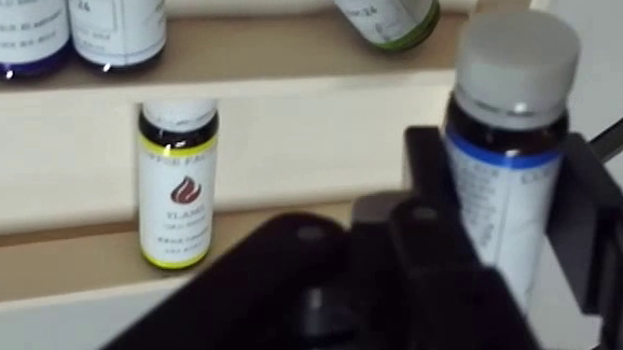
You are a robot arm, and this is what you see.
Measure how far the spot at pixel x=113, y=24 and the spot at pixel x=456, y=218 are from each other. In cm, please. Tell me briefly.
Answer: Close to 10.7 cm.
Measure how far the spot at pixel x=162, y=227 and the spot at pixel x=33, y=113 are from each other. In cm, please. Tell me briefly.
Answer: Close to 5.3 cm.
Measure how far the spot at pixel x=43, y=348 and the spot at pixel x=45, y=321 are from each other. In cm, please. Tell me briefly.
Answer: Close to 1.9 cm.
closer to camera: the spot at pixel x=45, y=321 or the spot at pixel x=33, y=113? Tell me briefly.
Answer: The spot at pixel x=33, y=113 is in front.
Compared to the spot at pixel x=184, y=317, how much farther from the lens is the spot at pixel x=43, y=348 in cm? Tell me briefly.
Answer: The spot at pixel x=43, y=348 is 23.3 cm farther back.
I want to know how far the spot at pixel x=162, y=227 is from the camera. In cm, please. Tell me briefly.
Answer: 25.9 cm, roughly.
Of the spot at pixel x=113, y=24 and the spot at pixel x=456, y=218, which sits deeper in the scene? Tell me briefly.
Answer: The spot at pixel x=113, y=24, by depth.
